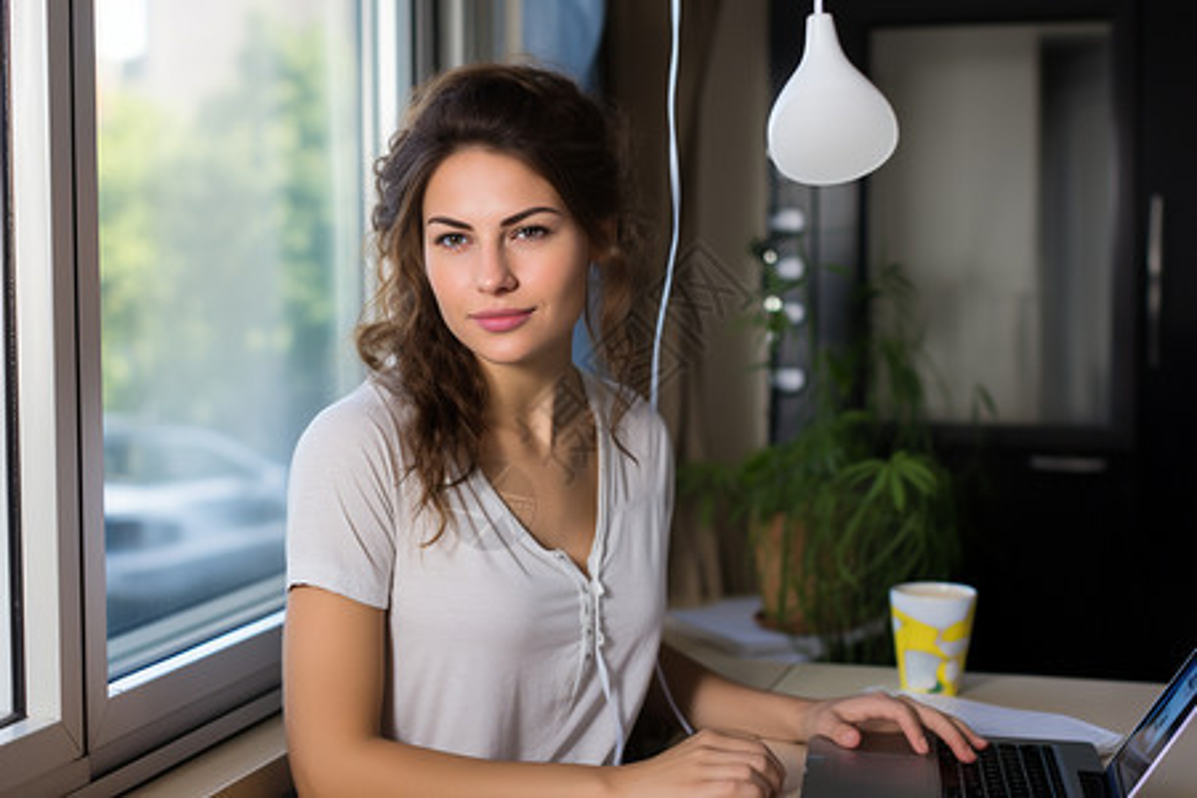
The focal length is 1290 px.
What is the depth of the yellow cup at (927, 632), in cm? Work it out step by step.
Opposite edges: (932, 581), (932, 694)
Actual span ≈ 12.9 cm
Span in the image = 694 − 581 = 113 px
Depth = focal length × actual span / span in the image = 1290 × 12.9 / 113 = 147.3 cm
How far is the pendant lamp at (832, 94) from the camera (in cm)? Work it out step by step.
Opposite edges: (821, 0), (821, 187)
Actual span ≈ 16.6 cm
Span in the image = 187 − 0 = 187 px
Depth = focal length × actual span / span in the image = 1290 × 16.6 / 187 = 114.5 cm
